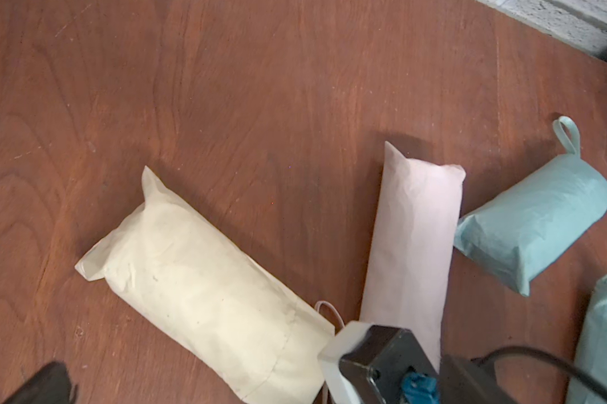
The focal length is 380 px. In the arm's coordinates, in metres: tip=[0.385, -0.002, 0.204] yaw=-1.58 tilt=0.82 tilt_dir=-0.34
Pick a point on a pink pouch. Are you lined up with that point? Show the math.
Pink pouch: pixel (421, 188)
Spot straight below the gripper: (178, 318)
Gap right in the picture ≈ 0.185 m
Gap up in the picture ≈ 0.085 m
Picture right, in the arm's axes = (cos(yaw), sin(yaw)) = (cos(-1.58), sin(-1.58)) = (-0.009, -1.000)
Picture up, in the arm's axes = (-sin(yaw), cos(yaw)) = (1.000, -0.009)
Move = gap right · picture right + gap up · picture up = 0.185 · (-0.009, -1.000) + 0.085 · (1.000, -0.009) = (0.083, -0.186) m
Target = tip + move = (0.385, -0.002) + (0.083, -0.186) = (0.468, -0.188) m
Length of the move = √(0.083² + (-0.186)²) = 0.204 m
Lined up (within 0.02 m)? 0.204 ≥ 0.02, so no
